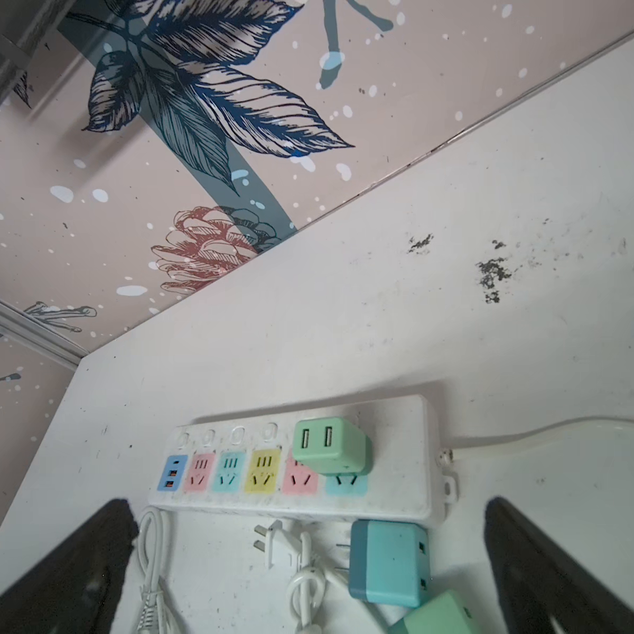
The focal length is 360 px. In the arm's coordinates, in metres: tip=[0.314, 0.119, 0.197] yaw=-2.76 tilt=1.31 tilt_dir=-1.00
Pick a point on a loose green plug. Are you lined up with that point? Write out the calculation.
Loose green plug: pixel (439, 614)
Where the gripper would land if it went straight down: (489, 604)
Offset right in the image ≈ -0.022 m
Offset up in the image ≈ -0.005 m
Image right, in the arm's axes = (cos(yaw), sin(yaw)) = (cos(-2.76), sin(-2.76)) = (-0.928, -0.372)
Image up, in the arm's axes = (-sin(yaw), cos(yaw)) = (0.372, -0.928)
Move = offset right · image right + offset up · image up = -0.022 · (-0.928, -0.372) + (-0.005) · (0.372, -0.928) = (0.019, 0.013) m
New position = tip + move = (0.314, 0.119) + (0.019, 0.013) = (0.333, 0.132) m
Distance to move = √(0.019² + 0.013²) = 0.023 m
Lined up (within 0.02 m)? 0.023 ≥ 0.02, so no
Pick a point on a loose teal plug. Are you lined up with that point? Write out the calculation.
Loose teal plug: pixel (389, 560)
Where the gripper would land if it went straight down: (489, 604)
Offset right in the image ≈ -0.045 m
Offset up in the image ≈ 0.021 m
Image right, in the arm's axes = (cos(yaw), sin(yaw)) = (cos(-2.76), sin(-2.76)) = (-0.928, -0.372)
Image up, in the arm's axes = (-sin(yaw), cos(yaw)) = (0.372, -0.928)
Move = offset right · image right + offset up · image up = -0.045 · (-0.928, -0.372) + 0.021 · (0.372, -0.928) = (0.050, -0.003) m
New position = tip + move = (0.314, 0.119) + (0.050, -0.003) = (0.364, 0.116) m
Distance to move = √(0.050² + (-0.003)²) = 0.050 m
Lined up (within 0.02 m)? 0.050 ≥ 0.02, so no
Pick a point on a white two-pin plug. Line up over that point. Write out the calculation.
White two-pin plug: pixel (271, 540)
Where the gripper would land if it went straight down: (489, 604)
Offset right in the image ≈ -0.138 m
Offset up in the image ≈ 0.045 m
Image right, in the arm's axes = (cos(yaw), sin(yaw)) = (cos(-2.76), sin(-2.76)) = (-0.928, -0.372)
Image up, in the arm's axes = (-sin(yaw), cos(yaw)) = (0.372, -0.928)
Move = offset right · image right + offset up · image up = -0.138 · (-0.928, -0.372) + 0.045 · (0.372, -0.928) = (0.145, 0.010) m
New position = tip + move = (0.314, 0.119) + (0.145, 0.010) = (0.459, 0.129) m
Distance to move = √(0.145² + 0.010²) = 0.145 m
Lined up before the move (within 0.02 m)? 0.145 ≥ 0.02, so no
